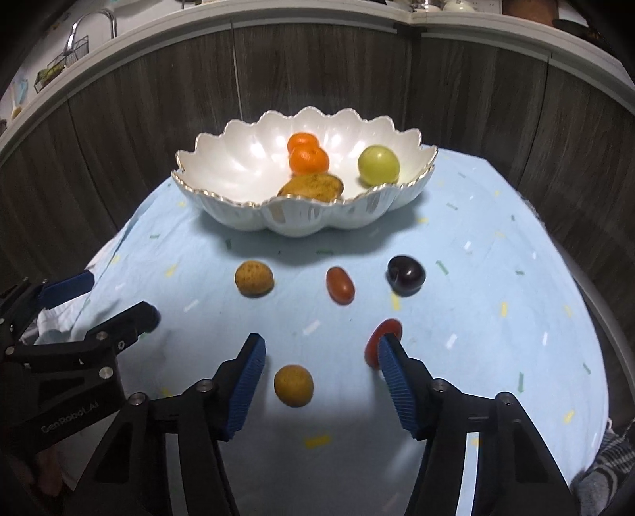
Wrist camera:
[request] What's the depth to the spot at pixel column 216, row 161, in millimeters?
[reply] Maybe 271 millimeters.
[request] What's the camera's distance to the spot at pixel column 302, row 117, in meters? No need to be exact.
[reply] I'd estimate 0.32 meters.
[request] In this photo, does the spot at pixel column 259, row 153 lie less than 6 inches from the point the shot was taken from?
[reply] no
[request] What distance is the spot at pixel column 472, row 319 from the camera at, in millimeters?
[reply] Approximately 155 millimeters.
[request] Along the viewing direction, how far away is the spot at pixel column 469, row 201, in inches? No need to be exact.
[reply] Estimated at 10 inches.
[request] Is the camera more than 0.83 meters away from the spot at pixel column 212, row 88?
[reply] no
